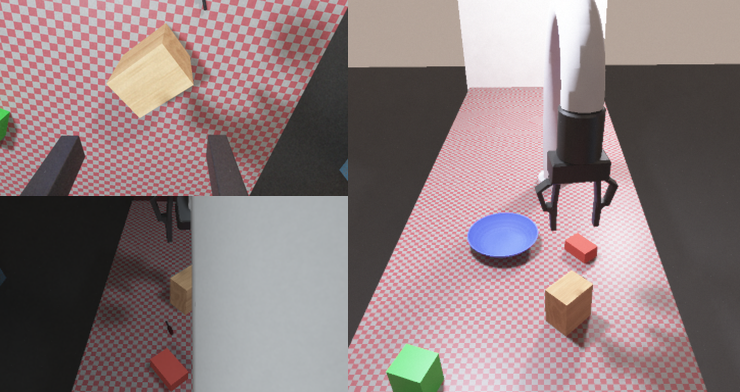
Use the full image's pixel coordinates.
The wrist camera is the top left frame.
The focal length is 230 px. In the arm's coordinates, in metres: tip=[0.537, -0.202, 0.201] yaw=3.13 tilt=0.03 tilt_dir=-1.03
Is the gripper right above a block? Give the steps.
Block: pixel (152, 72)
Going straight down, the gripper lands at: (159, 61)
Error right in the image ~ -0.008 m
Error up in the image ~ -0.011 m
Image right, in the arm's axes = (cos(yaw), sin(yaw)) = (cos(3.13), sin(3.13)) = (-1.000, 0.012)
Image up, in the arm's axes = (-sin(yaw), cos(yaw)) = (-0.012, -1.000)
Move = error right * image right + error up * image up = -0.008 * (-1.000, 0.012) + (-0.011) * (-0.012, -1.000) = (0.008, 0.011) m
Target = tip + move = (0.537, -0.202) + (0.008, 0.011) = (0.545, -0.191) m
Distance to move = sqrt(0.008**2 + 0.011**2) = 0.014 m
Lined up (within 0.02 m)? 0.014 < 0.02, so yes
